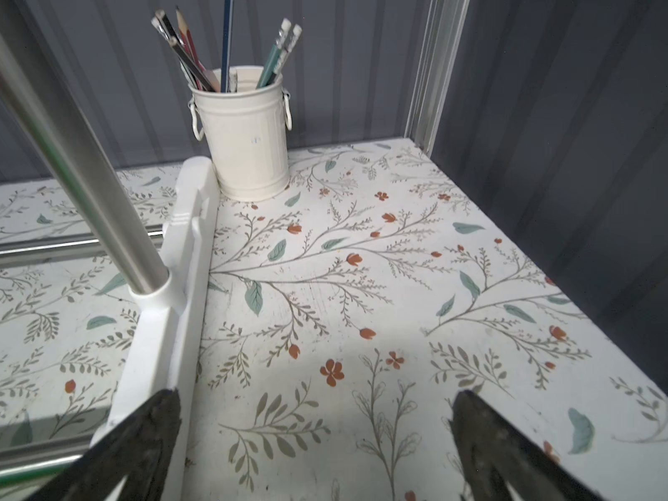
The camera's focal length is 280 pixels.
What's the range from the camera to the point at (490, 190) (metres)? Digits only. 0.368
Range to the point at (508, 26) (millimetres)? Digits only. 313
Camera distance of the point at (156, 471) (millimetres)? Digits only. 79
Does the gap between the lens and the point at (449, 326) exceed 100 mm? yes
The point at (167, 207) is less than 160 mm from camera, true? no
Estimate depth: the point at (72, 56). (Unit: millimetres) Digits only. 317
